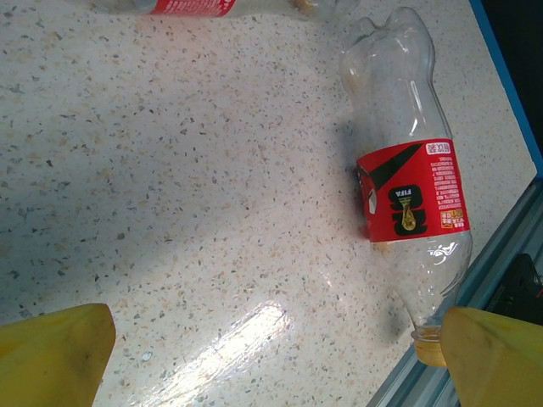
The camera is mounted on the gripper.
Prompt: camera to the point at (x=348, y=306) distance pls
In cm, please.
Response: About 24.3 cm from the camera.

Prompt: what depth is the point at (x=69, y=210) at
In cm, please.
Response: Approximately 15.9 cm.

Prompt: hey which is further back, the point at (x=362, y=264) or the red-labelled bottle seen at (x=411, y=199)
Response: The point at (x=362, y=264) is further.

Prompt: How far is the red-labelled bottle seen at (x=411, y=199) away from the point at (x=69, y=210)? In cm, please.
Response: That's roughly 19.9 cm.

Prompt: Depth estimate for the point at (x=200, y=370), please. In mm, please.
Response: 179 mm or so.

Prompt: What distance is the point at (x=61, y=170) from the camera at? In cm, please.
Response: I'd say 16.0 cm.

